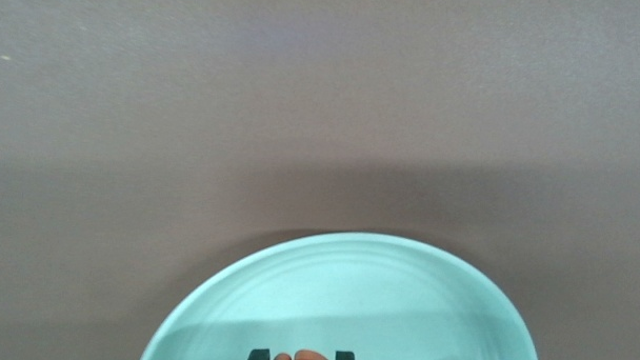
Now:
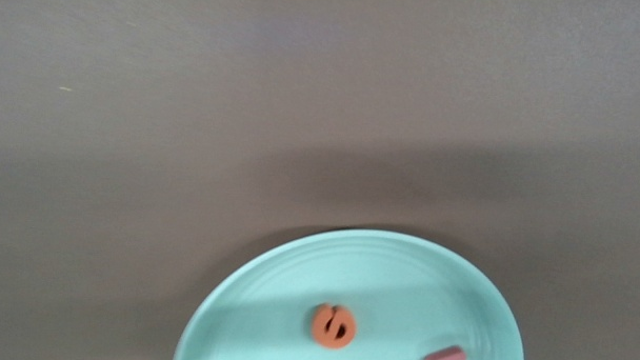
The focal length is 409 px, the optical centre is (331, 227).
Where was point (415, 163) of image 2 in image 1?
[419, 158]
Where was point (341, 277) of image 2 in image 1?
[332, 289]
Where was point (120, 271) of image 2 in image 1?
[69, 279]
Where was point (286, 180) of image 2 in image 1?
[270, 175]
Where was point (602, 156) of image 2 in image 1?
[626, 155]
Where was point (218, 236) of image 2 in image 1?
[188, 239]
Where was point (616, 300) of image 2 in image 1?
[638, 318]
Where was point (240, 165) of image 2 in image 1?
[215, 156]
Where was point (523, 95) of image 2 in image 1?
[541, 83]
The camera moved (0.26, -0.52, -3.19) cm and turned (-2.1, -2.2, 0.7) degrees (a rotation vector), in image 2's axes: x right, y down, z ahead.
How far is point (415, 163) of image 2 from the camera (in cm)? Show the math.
In image 1: (419, 158)
Lens distortion: small
With the camera's turn undone = (419, 158) rotated by (2.1, 2.2, -0.7) degrees = (435, 141)
Parallax in y = 141 - 163 = -22 px
Pixels from centre = 141 - 227 = -86 px
Depth = (focal length * move down - pixels from centre * move ahead) / parallax = (409 * (-0.52) - (-86) * (-3.19)) / (-22) = (-212.68 - 274.34) / (-22) = -487.02 / (-22) = 22.1 cm
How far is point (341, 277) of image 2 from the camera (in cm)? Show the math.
In image 1: (332, 289)
Lens distortion: small
With the camera's turn undone = (332, 289) rotated by (2.1, 2.2, -0.7) degrees = (348, 274)
Parallax in x = 348 - 341 = 7 px, too small to triangulate
Estimated depth ~ 22.8 cm
